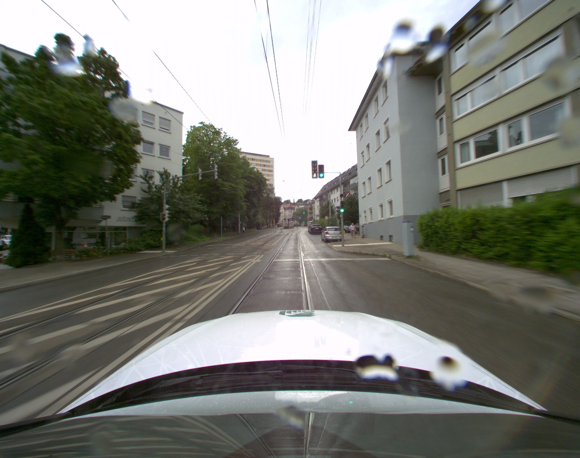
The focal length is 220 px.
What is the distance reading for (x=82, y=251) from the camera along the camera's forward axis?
17748 millimetres

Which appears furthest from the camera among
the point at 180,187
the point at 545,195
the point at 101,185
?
the point at 180,187

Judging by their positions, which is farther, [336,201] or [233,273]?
[336,201]

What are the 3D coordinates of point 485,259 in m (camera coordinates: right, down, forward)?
(7.32, 1.22, 8.32)

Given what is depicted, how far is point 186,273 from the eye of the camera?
8.40 meters

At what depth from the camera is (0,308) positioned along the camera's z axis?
16.7ft

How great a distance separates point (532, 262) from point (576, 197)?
2520 millimetres

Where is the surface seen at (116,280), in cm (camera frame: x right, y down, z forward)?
(-623, 185, 763)

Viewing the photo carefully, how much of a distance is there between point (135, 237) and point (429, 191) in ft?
81.9

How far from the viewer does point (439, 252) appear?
35.4ft

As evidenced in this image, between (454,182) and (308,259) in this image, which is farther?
(454,182)

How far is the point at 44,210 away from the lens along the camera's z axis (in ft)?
48.5

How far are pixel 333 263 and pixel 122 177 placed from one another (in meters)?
14.9

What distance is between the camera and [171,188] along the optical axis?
64.7 feet

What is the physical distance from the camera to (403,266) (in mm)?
8789

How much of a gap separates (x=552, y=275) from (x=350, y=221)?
39778mm

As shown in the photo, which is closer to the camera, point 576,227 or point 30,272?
point 576,227

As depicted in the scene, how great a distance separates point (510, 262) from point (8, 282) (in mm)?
17883

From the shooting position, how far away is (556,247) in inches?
234

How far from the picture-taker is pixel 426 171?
1489 centimetres

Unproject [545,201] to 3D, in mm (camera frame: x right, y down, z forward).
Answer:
(8097, -824, 6985)

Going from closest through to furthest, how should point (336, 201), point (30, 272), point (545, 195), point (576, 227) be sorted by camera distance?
point (576, 227) → point (545, 195) → point (30, 272) → point (336, 201)

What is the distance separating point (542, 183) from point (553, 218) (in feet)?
13.3
